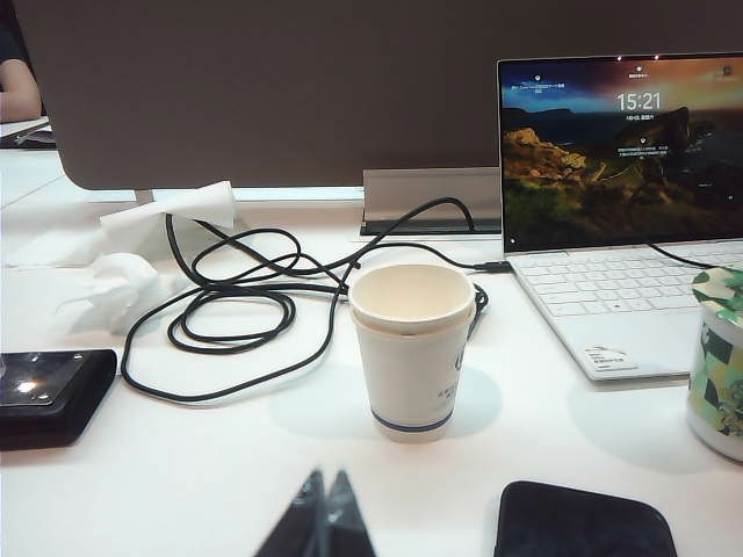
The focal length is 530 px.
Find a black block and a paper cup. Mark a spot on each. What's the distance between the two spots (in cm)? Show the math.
Black block: pixel (47, 395), depth ≈ 33.7 cm
Paper cup: pixel (412, 348), depth ≈ 28.2 cm
Gap across the image ≈ 23.3 cm
Depth gap = 33.7 - 28.2 = 5.5 cm
Straight-line distance = sqrt(gap across the image^2 + depth gap^2) = sqrt(23.3^2 + 5.5^2) = 23.9 cm
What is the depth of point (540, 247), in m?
0.554
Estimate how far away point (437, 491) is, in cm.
29.3
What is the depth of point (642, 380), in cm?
37.4
